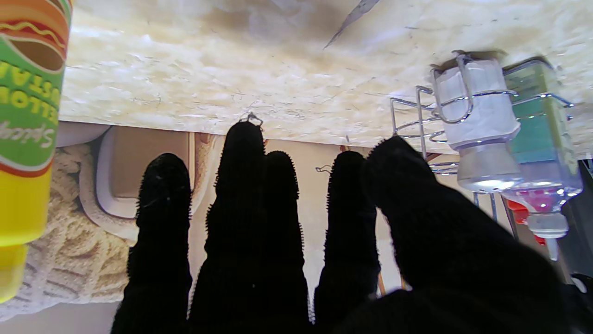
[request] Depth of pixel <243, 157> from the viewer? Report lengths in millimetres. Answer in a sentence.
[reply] The range from the camera to pixel <243, 157> is 94 mm.
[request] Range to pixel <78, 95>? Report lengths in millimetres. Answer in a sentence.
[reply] From the viewpoint of this photo, pixel <78, 95> is 229 mm away.
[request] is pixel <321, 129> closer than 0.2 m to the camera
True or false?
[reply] False
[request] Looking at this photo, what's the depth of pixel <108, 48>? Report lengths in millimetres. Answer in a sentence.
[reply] Pixel <108, 48> is at a depth of 166 mm.
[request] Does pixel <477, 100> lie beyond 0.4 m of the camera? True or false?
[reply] False
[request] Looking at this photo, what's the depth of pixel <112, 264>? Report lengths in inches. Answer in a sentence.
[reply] Pixel <112, 264> sits 10.4 in from the camera.
